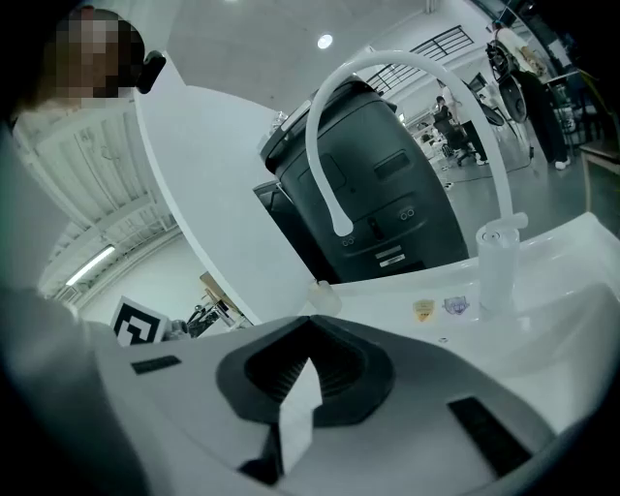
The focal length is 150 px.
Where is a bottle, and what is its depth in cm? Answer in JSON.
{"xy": [325, 297], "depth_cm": 34.3}
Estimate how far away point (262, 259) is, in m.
0.423
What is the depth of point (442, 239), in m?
0.415
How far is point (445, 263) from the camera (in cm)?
43.6
